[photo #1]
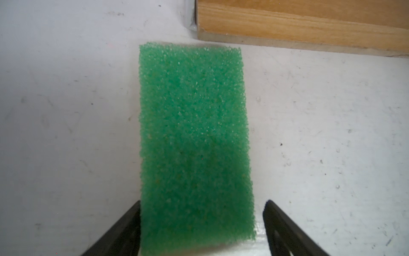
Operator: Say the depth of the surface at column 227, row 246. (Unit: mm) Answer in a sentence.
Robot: Its depth is about 107 mm.
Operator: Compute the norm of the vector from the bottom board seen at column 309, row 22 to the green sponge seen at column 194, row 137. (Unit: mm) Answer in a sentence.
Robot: They're about 128 mm apart.
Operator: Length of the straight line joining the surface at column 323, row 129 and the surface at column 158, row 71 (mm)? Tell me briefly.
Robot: 144 mm
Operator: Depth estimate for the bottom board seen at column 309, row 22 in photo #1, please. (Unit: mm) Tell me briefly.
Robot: Depth: 116 mm.
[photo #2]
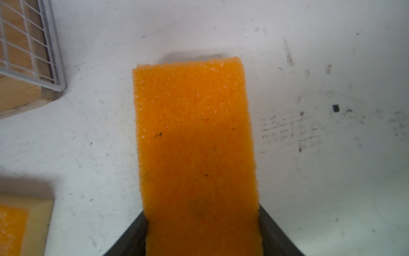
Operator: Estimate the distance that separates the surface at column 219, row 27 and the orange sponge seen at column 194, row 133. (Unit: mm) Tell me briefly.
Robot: approx 88 mm
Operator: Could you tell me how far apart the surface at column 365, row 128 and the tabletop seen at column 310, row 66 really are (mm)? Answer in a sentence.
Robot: I get 61 mm.
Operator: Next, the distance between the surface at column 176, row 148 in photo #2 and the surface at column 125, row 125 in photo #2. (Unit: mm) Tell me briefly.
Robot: 52 mm
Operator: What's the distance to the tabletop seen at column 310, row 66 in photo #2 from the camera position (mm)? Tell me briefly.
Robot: 115 mm.
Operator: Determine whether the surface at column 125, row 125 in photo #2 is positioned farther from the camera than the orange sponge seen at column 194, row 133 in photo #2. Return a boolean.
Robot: true
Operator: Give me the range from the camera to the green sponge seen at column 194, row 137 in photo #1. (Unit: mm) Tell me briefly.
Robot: 91 mm.
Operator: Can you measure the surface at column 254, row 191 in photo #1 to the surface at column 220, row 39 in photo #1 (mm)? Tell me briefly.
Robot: About 113 mm apart.
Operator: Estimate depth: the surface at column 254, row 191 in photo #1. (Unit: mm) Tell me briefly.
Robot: 112 mm.
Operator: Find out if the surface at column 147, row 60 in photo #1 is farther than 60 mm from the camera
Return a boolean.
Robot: true
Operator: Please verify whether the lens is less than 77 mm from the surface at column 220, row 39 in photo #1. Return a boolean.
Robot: false
